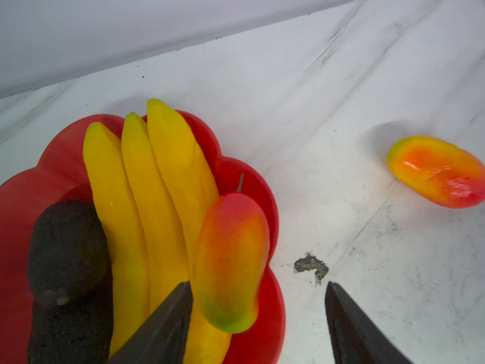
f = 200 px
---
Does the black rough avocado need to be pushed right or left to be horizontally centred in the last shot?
right
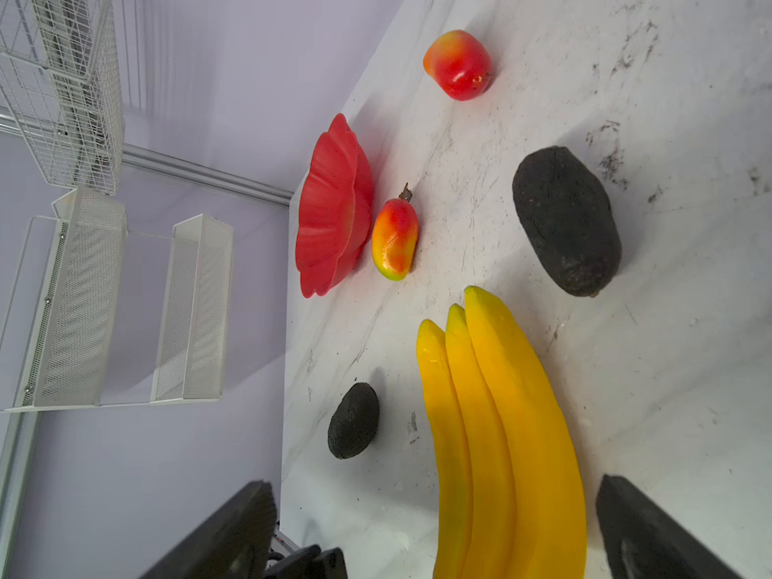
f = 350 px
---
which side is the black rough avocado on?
right
